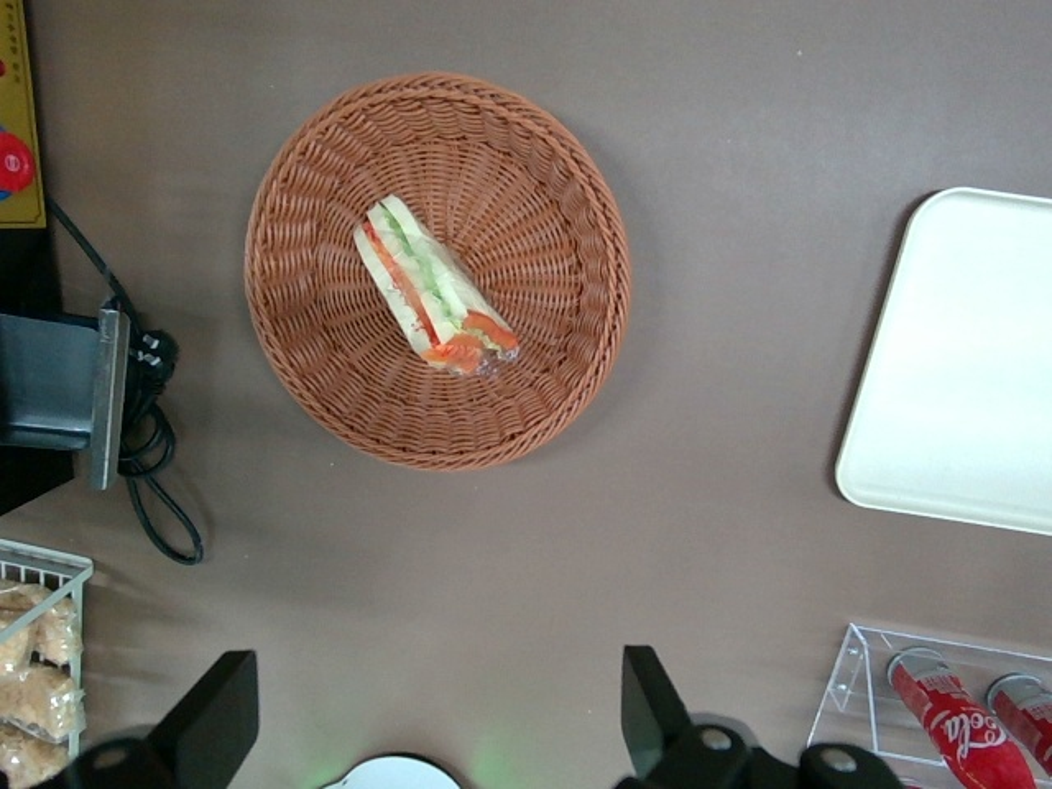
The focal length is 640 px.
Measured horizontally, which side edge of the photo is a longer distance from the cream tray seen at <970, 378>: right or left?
left
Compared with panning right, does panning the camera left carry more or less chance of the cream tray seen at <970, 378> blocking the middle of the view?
less
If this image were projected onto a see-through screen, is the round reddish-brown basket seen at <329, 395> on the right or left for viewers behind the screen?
right
